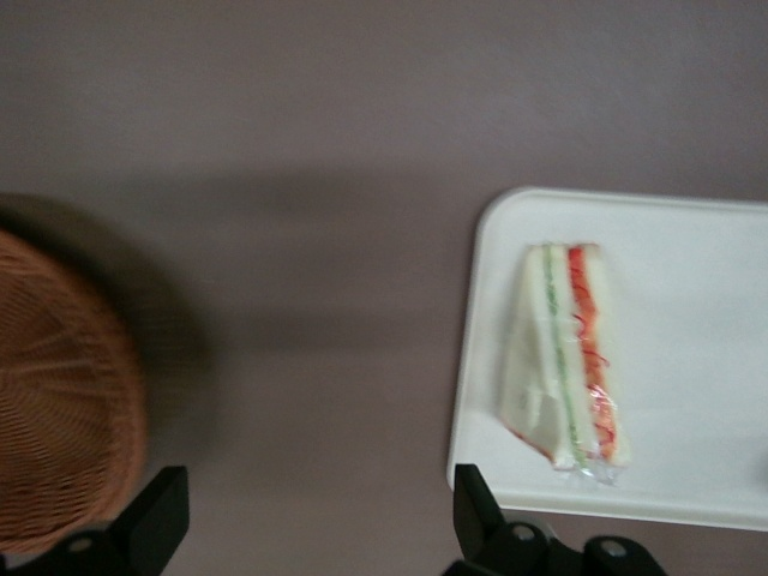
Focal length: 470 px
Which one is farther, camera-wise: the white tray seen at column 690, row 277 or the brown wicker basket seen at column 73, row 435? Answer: The brown wicker basket.
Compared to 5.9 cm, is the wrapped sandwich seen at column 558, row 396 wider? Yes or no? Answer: Yes.
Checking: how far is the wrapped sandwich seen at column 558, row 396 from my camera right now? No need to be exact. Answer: 32 cm.
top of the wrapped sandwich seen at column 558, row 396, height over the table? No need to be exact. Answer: 6 cm.
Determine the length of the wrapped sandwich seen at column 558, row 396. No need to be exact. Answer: 15 cm.
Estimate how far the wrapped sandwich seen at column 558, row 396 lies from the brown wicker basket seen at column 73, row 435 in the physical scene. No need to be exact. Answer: 38 cm.
